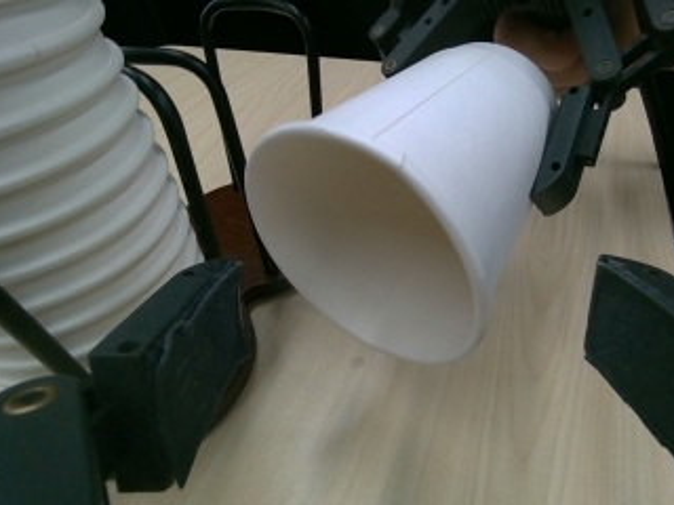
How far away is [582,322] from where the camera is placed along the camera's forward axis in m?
0.222

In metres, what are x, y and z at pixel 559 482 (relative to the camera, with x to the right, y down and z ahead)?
(0.085, 0.088, 0.167)

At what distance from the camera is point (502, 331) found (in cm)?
22.3

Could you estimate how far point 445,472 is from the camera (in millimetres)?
174

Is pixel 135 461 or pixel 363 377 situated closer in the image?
pixel 135 461

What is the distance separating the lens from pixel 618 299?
0.073m

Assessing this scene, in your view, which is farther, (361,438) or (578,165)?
(361,438)

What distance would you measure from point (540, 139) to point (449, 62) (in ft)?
0.124

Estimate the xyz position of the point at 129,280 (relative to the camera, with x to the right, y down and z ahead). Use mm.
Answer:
(-66, 9, 150)

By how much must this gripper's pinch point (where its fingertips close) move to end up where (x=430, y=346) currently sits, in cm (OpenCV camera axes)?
(0.9, 2.1, 2.2)

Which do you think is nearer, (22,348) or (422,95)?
(422,95)

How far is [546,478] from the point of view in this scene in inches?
6.62

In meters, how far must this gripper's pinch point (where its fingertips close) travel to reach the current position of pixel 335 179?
0.043

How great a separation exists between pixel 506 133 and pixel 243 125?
0.328 meters

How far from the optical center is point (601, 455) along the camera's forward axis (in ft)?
0.566

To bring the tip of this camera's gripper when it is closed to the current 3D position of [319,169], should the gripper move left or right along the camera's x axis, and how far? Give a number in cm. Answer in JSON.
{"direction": "left", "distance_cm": 2.4}

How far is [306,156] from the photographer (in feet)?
0.408

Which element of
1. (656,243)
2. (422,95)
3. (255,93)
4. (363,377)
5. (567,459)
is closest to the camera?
(422,95)

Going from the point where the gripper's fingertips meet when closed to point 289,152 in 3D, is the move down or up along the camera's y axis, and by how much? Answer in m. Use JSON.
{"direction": "up", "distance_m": 0.033}

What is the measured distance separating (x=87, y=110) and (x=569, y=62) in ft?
0.570

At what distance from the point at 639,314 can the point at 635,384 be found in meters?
0.012

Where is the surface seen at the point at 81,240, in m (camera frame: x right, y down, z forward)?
(-0.071, -0.003, 0.132)

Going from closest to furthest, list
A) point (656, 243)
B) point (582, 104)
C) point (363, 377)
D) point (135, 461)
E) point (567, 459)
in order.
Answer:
point (135, 461) < point (582, 104) < point (567, 459) < point (363, 377) < point (656, 243)

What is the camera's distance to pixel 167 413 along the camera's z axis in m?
0.068

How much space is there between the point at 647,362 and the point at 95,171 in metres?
0.136

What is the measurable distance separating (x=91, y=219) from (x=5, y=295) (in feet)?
0.092

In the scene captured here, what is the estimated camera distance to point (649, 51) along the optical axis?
14.0 cm
